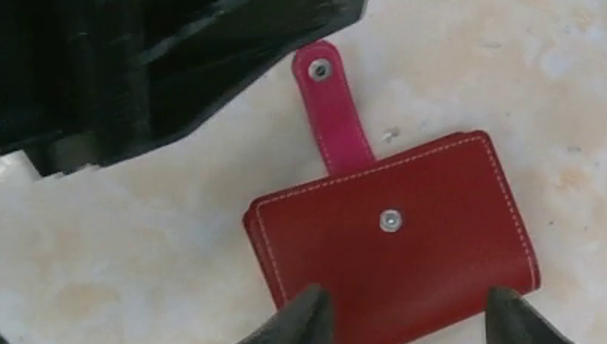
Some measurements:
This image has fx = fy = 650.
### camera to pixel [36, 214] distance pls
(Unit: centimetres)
Roughly 28.1 cm

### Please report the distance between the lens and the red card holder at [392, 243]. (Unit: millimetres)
Roughly 257 mm

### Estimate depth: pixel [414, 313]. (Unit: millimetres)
Roughly 252 mm

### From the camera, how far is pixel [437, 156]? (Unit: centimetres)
Roughly 26.5 cm

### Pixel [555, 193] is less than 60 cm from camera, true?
Yes

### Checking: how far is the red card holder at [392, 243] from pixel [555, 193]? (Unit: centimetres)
Roughly 8.3 cm

